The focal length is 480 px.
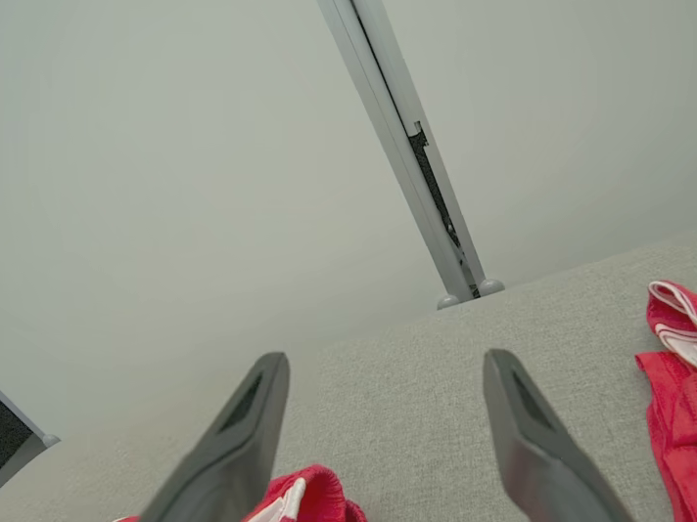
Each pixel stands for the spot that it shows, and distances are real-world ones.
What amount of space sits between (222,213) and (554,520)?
76.3 cm

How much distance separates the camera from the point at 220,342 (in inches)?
34.93

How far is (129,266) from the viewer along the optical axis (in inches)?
33.72

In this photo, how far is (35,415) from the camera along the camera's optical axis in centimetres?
106.3

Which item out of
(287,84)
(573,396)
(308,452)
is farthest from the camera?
(287,84)

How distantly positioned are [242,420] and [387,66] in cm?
65.0

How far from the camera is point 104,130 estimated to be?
768 millimetres

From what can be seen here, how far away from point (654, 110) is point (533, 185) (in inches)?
6.70

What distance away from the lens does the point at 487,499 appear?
0.788 ft

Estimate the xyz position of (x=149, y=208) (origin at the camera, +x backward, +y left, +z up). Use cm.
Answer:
(-80.6, 31.9, 8.1)

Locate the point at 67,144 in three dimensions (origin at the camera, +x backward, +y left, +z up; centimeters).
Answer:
(-78.8, 43.2, 17.7)

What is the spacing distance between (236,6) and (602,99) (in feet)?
1.583

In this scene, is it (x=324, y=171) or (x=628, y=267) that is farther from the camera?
(x=324, y=171)

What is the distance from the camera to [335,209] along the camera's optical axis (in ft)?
2.454

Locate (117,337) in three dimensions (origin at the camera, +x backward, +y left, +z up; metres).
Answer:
(-0.925, 0.438, -0.147)

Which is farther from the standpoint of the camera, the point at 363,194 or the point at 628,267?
the point at 363,194

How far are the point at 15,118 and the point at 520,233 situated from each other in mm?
785

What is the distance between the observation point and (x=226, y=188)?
0.767 m

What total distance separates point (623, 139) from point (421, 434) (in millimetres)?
529

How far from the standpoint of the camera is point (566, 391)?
0.283 meters

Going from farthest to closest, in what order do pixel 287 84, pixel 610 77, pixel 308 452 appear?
pixel 287 84 > pixel 610 77 > pixel 308 452

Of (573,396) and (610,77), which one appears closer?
(573,396)

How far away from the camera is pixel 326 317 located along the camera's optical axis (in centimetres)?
82.3
